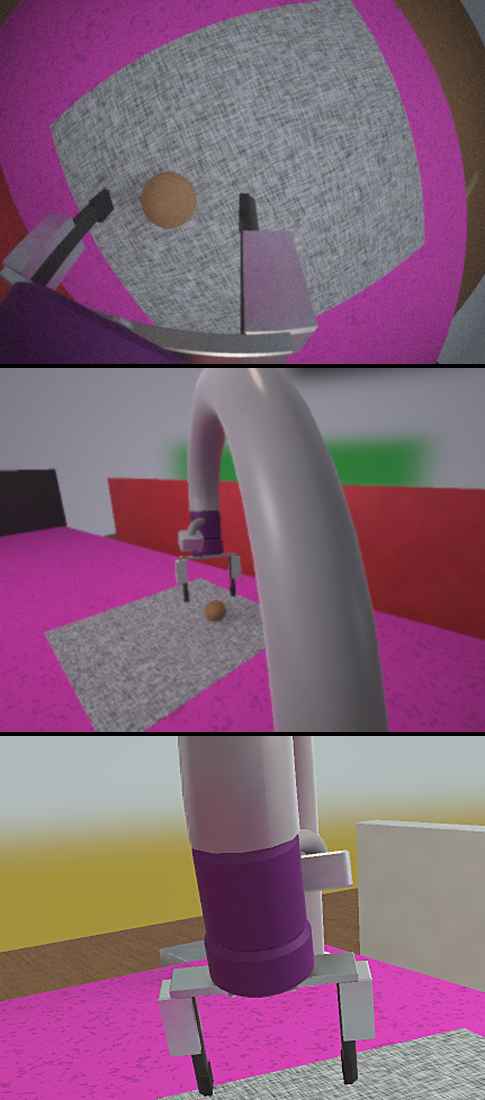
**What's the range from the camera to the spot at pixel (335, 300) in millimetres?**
It's about 200 millimetres away.

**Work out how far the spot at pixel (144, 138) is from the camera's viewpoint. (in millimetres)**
About 159 millimetres.

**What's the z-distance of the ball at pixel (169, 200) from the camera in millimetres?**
127 millimetres or so.

